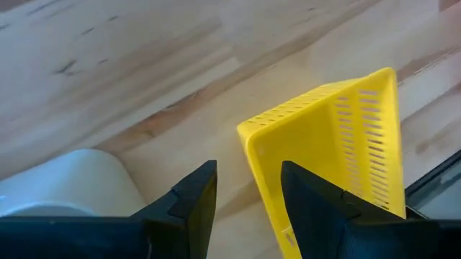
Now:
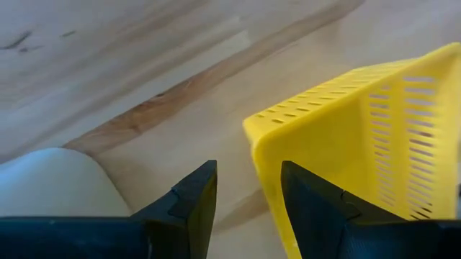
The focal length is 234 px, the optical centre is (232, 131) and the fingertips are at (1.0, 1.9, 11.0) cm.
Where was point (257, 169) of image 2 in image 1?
[249, 162]
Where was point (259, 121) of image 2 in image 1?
[249, 125]
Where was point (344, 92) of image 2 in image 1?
[310, 102]
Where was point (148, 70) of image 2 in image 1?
[160, 87]
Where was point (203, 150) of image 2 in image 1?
[204, 148]
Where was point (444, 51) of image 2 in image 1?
[380, 72]
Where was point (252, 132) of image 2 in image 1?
[243, 134]
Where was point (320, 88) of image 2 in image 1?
[296, 99]
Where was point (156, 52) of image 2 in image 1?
[167, 74]
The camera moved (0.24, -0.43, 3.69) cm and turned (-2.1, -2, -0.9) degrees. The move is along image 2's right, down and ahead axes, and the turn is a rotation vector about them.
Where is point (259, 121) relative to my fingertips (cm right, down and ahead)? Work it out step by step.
Match in image 1: (249, 125)
Lens distortion: small
With the camera's turn undone = (249, 125) rotated by (2.1, 2, 0.9) degrees = (257, 117)
Disparity in y = 117 - 121 = -4 px, too small to triangulate
Depth by eye ≈ 12.6 cm
Right of the camera = (x - centre x) · depth / focal length = (259 - 232) · 12.6 / 234 = 1.5 cm
Down from the camera = (y - centre y) · depth / focal length = (121 - 131) · 12.6 / 234 = -0.5 cm
From the fingertips = (right, down, depth) - fingertips = (1.5, -0.5, 12.6) - (1.0, 1.9, 11.0) = (0.5, -2.4, 1.6) cm
Between the fingers? no
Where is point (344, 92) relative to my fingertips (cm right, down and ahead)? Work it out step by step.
Match in image 1: (310, 102)
Lens distortion: small
With the camera's turn undone = (310, 102) rotated by (2.1, 2, 0.9) degrees = (320, 94)
Disparity in x = 320 - 344 = -24 px
Pixels from centre = 320 - 232 = 88 px
Depth = (focal length · move right - pixels from centre · move ahead) / disparity = (234 · 0.24 - 88 · 3.69) / (-24) = (56.16 - 324.72) / (-24) = -268.56 / (-24) = 11.2 cm
Right of the camera = (x - centre x) · depth / focal length = (344 - 232) · 11.2 / 234 = 5.4 cm
Down from the camera = (y - centre y) · depth / focal length = (92 - 131) · 11.2 / 234 = -1.9 cm
From the fingertips = (right, down, depth) - fingertips = (5.4, -1.9, 11.2) - (1.0, 1.9, 11.0) = (4.4, -3.8, 0.2) cm
Between the fingers? no
